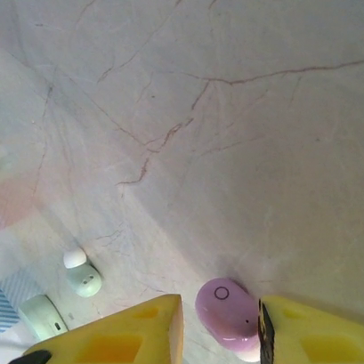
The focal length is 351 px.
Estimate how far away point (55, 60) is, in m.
0.120
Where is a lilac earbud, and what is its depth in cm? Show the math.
Location: (226, 312)
Edge pixels: (216, 339), (254, 297)
Apparent size = √((254 − 216)² + (339 − 297)²) = 57 px
Real size ≈ 1.6 cm
Depth = focal length × real size / apparent size = 351 × 1.6 / 57 = 9.9 cm
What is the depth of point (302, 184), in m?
0.074
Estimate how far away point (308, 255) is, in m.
0.081
